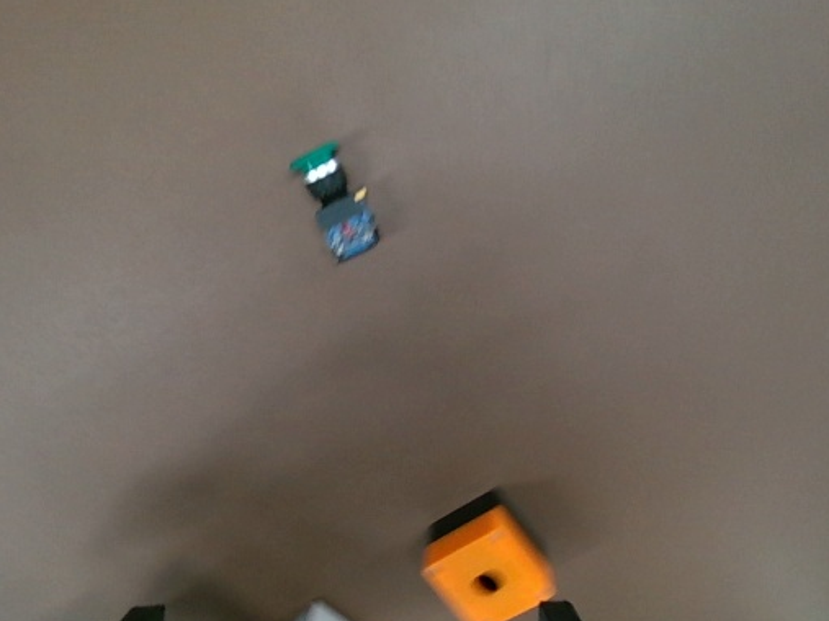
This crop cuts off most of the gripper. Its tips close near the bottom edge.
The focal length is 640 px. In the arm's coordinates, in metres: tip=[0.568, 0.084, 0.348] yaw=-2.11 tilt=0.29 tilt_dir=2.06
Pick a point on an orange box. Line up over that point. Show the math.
Orange box: pixel (491, 574)
Spot straight below the gripper: (445, 298)
Error right in the image ≈ 0.046 m
Error up in the image ≈ -0.217 m
Image right, in the arm's axes = (cos(yaw), sin(yaw)) = (cos(-2.11), sin(-2.11)) = (-0.513, -0.858)
Image up, in the arm's axes = (-sin(yaw), cos(yaw)) = (0.858, -0.513)
Move = error right × image right + error up × image up = 0.046 × (-0.513, -0.858) + (-0.217) × (0.858, -0.513) = (-0.210, 0.072) m
Target = tip + move = (0.568, 0.084) + (-0.210, 0.072) = (0.358, 0.156) m
Distance to move = √((-0.210)² + 0.072²) = 0.222 m
Lined up before moving (within 0.02 m)? 0.222 ≥ 0.02, so no
